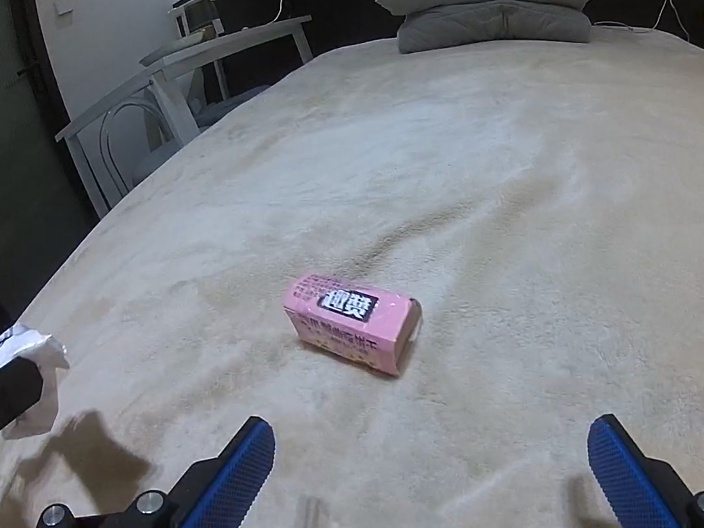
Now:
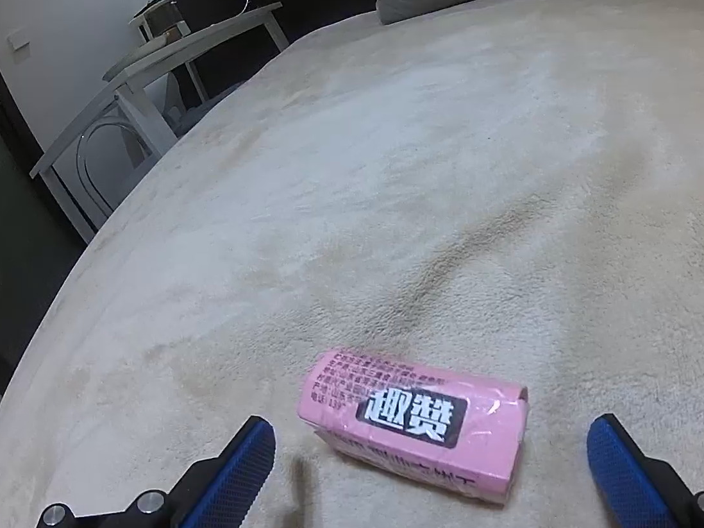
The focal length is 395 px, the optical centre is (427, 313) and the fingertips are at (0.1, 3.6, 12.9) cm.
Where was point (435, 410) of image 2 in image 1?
[360, 302]
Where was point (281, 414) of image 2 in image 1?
[270, 317]
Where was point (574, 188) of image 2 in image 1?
[490, 201]
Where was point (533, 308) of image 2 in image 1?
[439, 267]
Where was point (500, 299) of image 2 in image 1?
[420, 262]
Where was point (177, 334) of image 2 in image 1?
[199, 274]
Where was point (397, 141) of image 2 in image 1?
[383, 160]
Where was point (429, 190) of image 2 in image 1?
[395, 196]
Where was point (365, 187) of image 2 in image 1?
[353, 190]
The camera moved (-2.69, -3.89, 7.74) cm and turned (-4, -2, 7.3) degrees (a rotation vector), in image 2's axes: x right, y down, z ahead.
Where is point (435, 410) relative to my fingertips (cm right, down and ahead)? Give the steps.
Same point in image 1: (360, 302)
Lens distortion: small
With the camera's turn undone = (360, 302) rotated by (4, 2, -7.3) degrees = (371, 282)
Shift in y = 282 − 410 = -128 px
Pixels from centre = 282 − 313 = -31 px
Depth = (focal length × move down − pixels from centre × move ahead) ÷ shift = (395 × (-3.89) − (-31) × 7.74) ÷ (-128) = (-1536.55 − (-239.94)) ÷ (-128) = -1296.61 ÷ (-128) = 10.1 cm
Right of the camera = (x − centre x) × depth ÷ focal length = (435 − 427) × 10.1 ÷ 395 = 0.2 cm
Down from the camera = (y − centre y) × depth ÷ focal length = (410 − 313) × 10.1 ÷ 395 = 2.5 cm
Offset = (right, down, depth) − fingertips = (0.2, 2.5, 10.1) − (0.1, 3.6, 12.9) = (0.1, -1.1, -2.8) cm
Would the fingertips close on that exact spot? maybe
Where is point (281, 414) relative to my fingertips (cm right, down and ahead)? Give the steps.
Same point in image 1: (270, 317)
Lens distortion: small
With the camera's turn undone = (270, 317) rotated by (4, 2, -7.3) degrees = (286, 308)
Shift in y = 308 − 414 = -106 px
Pixels from centre = 308 − 313 = -5 px
Depth = (focal length × move down − pixels from centre × move ahead) ÷ shift = (395 × (-3.89) − (-5) × 7.74) ÷ (-106) = (-1536.55 − (-38.7)) ÷ (-106) = -1497.85 ÷ (-106) = 14.1 cm
Right of the camera ≈ -5.7 cm
Down from the camera ≈ 3.9 cm
Offset = (right, down, depth) − fingertips = (-5.7, 3.9, 14.1) − (0.1, 3.6, 12.9) = (-5.8, 0.3, 1.2) cm
Would the fingertips close on that exact spot? no
